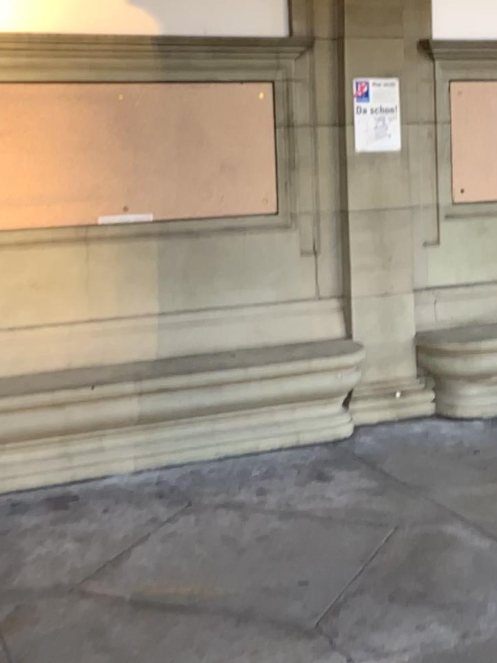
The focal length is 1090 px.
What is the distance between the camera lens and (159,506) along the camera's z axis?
5.14 meters

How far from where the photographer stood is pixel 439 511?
489cm

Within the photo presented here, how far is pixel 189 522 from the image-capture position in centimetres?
491

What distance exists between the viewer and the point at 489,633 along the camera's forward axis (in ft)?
12.1

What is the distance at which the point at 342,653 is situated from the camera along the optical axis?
3615mm

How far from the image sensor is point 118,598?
410 centimetres

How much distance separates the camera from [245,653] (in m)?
3.64
